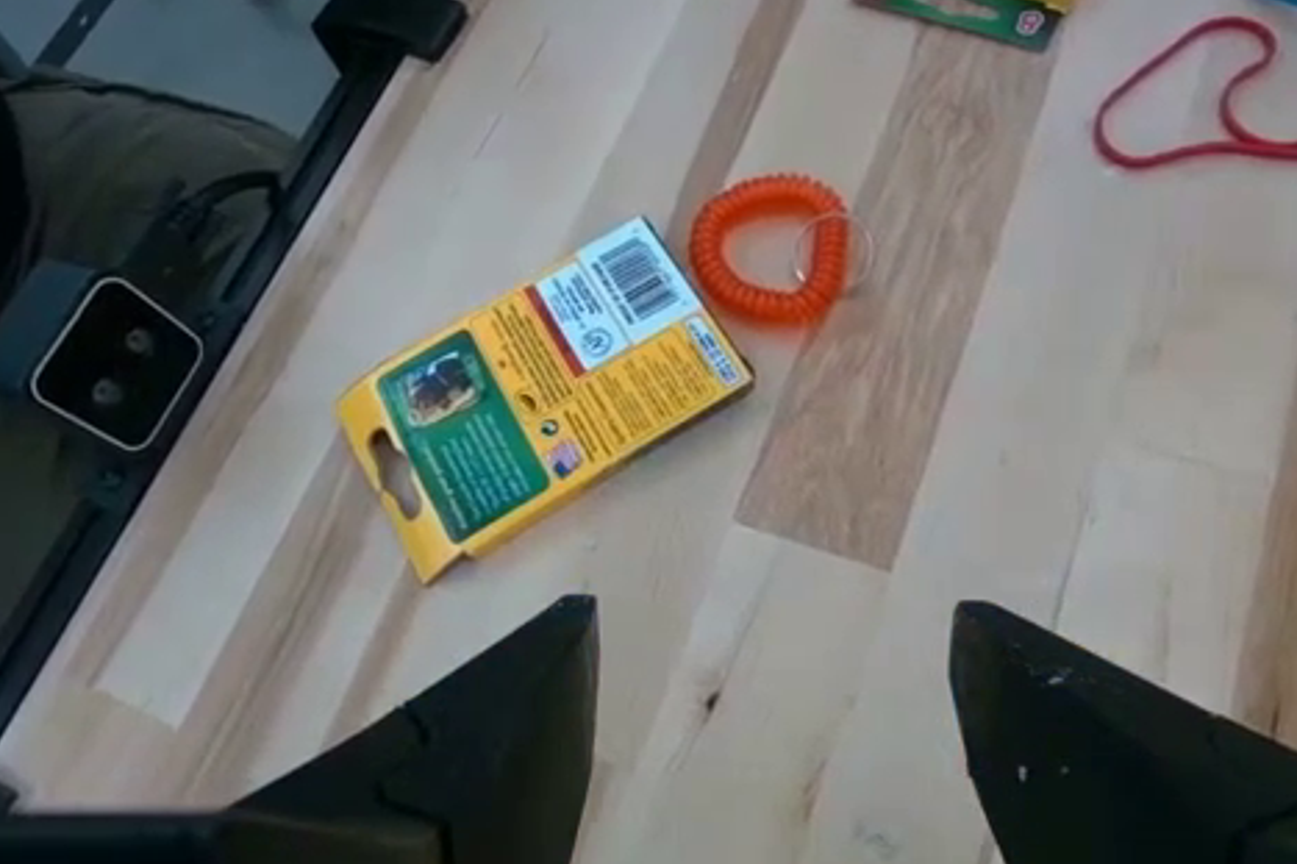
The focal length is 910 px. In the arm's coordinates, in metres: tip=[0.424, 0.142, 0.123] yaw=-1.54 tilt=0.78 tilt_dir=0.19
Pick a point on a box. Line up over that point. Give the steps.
Box: at (509, 409)
Going straight down, the gripper lands at: (813, 757)
Gap right in the picture ~ -0.085 m
Gap up in the picture ~ 0.098 m
Picture right, in the arm's axes = (cos(yaw), sin(yaw)) = (cos(-1.54), sin(-1.54)) = (0.031, -1.000)
Picture up, in the arm's axes = (-sin(yaw), cos(yaw)) = (1.000, 0.031)
Move = gap right * picture right + gap up * picture up = -0.085 * (0.031, -1.000) + 0.098 * (1.000, 0.031) = (0.095, 0.088) m
Goal = tip + move = (0.424, 0.142) + (0.095, 0.088) = (0.519, 0.230) m
Distance to move = sqrt(0.095**2 + 0.088**2) = 0.129 m
Lined up before moving (within 0.02 m)? 0.129 >= 0.02, so no
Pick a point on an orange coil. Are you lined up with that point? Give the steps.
Orange coil: at (762, 198)
Going straight down, the gripper lands at: (813, 757)
Gap right in the picture ~ -0.008 m
Gap up in the picture ~ 0.170 m
Picture right, in the arm's axes = (cos(yaw), sin(yaw)) = (cos(-1.54), sin(-1.54)) = (0.031, -1.000)
Picture up, in the arm's axes = (-sin(yaw), cos(yaw)) = (1.000, 0.031)
Move = gap right * picture right + gap up * picture up = -0.008 * (0.031, -1.000) + 0.170 * (1.000, 0.031) = (0.170, 0.013) m
Goal = tip + move = (0.424, 0.142) + (0.170, 0.013) = (0.594, 0.155) m
Distance to move = sqrt(0.170**2 + 0.013**2) = 0.170 m
Lined up (within 0.02 m)? 0.170 >= 0.02, so no
